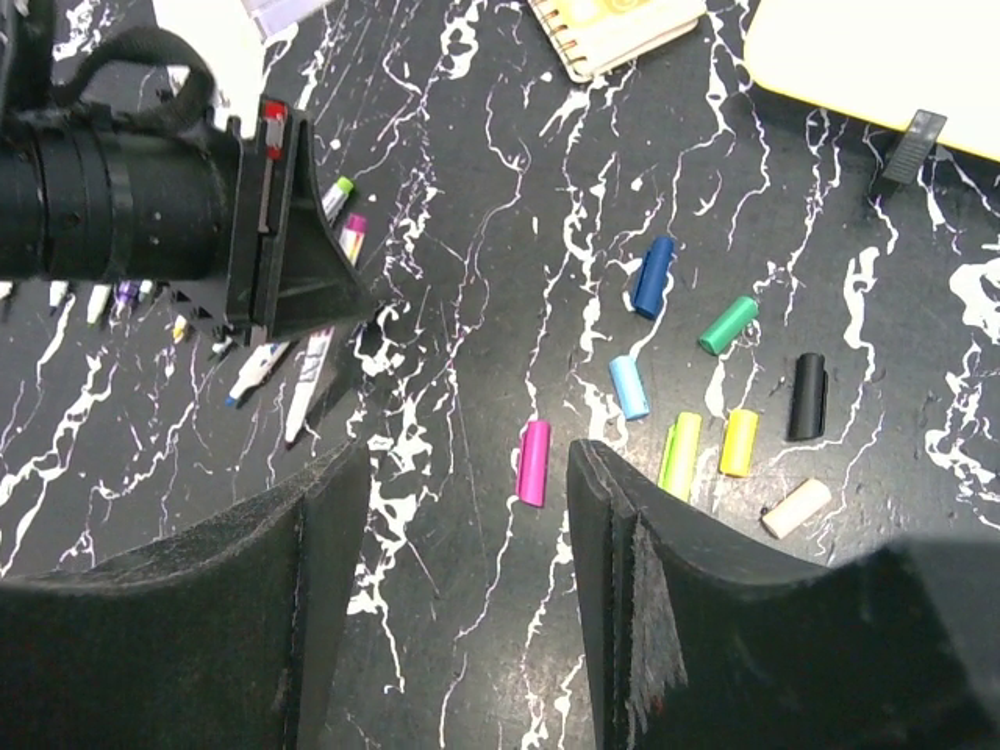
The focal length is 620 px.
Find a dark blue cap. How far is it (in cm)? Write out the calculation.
Position in the image: (647, 296)
Edge pixels: (643, 316), (661, 237)
Size in pixels = √((661 - 643)² + (316 - 237)²) = 81 px
Actual size ≈ 4.3 cm
Depth = focal length × actual size / size in pixels = 620 × 4.3 / 81 = 32.9 cm
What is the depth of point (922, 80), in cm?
27.5
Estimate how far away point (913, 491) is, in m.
0.275
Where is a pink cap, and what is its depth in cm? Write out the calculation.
Position in the image: (533, 472)
Edge pixels: (529, 503), (537, 420)
Size in pixels = √((537 - 529)² + (503 - 420)²) = 83 px
Actual size ≈ 4.1 cm
Depth = focal length × actual size / size in pixels = 620 × 4.1 / 83 = 30.6 cm
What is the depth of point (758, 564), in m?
0.070
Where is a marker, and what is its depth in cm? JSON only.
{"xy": [241, 389], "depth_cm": 35.2}
